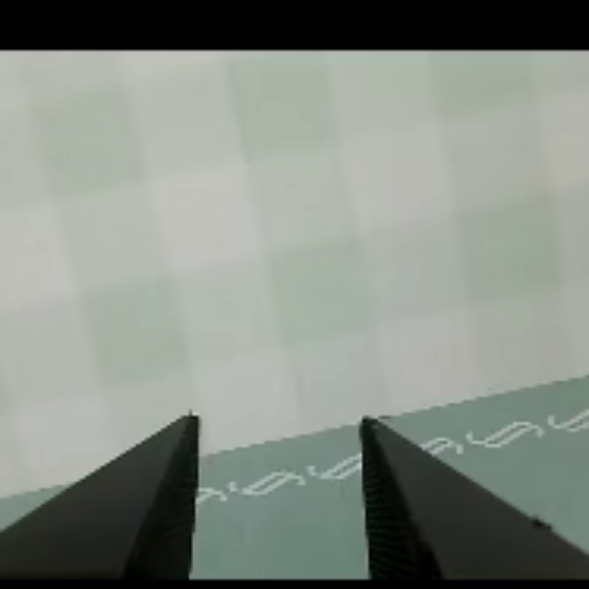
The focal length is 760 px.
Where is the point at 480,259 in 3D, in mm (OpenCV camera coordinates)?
(75, -14, 307)

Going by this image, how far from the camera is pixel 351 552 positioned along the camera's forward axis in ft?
1.076

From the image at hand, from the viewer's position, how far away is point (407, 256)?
306mm

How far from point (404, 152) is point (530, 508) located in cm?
16.3

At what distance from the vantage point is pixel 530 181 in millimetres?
302

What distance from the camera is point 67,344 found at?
1.014ft

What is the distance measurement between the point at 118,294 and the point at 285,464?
0.100 meters

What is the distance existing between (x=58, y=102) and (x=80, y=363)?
10.4cm

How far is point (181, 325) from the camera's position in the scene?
309 millimetres

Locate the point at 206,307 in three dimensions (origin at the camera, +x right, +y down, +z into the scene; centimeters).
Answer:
(-3.6, 0.5, 30.8)

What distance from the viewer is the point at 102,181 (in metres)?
0.298

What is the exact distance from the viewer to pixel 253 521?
32.5 cm

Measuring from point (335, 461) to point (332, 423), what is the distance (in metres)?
0.017

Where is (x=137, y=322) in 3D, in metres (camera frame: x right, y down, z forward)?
(-0.064, 0.012, 0.308)

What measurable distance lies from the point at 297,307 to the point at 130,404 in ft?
0.265

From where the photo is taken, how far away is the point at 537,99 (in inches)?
11.66

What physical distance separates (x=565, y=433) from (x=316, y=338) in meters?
0.114

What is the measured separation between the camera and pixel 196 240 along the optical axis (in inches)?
11.93
